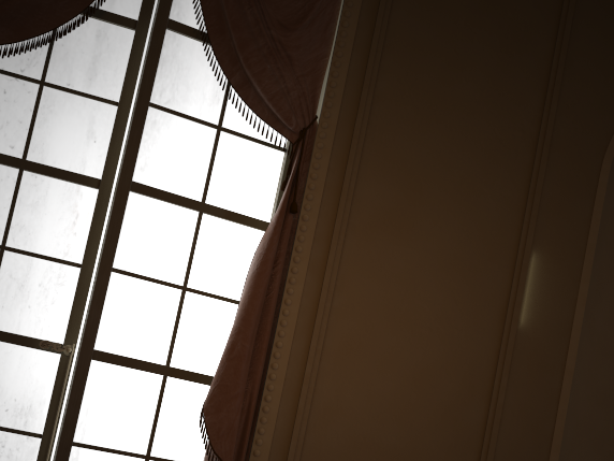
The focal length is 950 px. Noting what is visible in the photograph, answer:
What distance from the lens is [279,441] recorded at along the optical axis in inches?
129

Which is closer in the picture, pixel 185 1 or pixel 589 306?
pixel 589 306

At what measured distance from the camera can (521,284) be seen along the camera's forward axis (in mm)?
3330

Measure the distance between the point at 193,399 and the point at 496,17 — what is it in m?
1.79

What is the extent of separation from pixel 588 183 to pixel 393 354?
91cm

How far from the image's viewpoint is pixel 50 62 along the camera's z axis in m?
3.58

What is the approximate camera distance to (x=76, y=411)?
10.7 feet

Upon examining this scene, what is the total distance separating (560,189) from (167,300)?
1.46m

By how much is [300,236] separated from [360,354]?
0.47 m

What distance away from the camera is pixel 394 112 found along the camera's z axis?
354 cm

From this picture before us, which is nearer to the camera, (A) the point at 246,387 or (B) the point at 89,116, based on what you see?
(A) the point at 246,387

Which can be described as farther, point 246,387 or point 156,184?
point 156,184

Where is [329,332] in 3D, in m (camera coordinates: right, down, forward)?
(0.08, 0.36, 3.36)

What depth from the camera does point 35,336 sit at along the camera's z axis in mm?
3400

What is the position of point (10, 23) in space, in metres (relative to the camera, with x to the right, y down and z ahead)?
(-1.01, -0.70, 3.33)

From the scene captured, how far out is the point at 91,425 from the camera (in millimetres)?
3304

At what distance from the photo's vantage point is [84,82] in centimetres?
360

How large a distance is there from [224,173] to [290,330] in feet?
2.21

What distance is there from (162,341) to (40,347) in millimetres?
435

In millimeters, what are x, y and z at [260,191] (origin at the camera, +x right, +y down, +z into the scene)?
(-179, -145, 3684)

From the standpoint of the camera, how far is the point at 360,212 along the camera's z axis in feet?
11.4
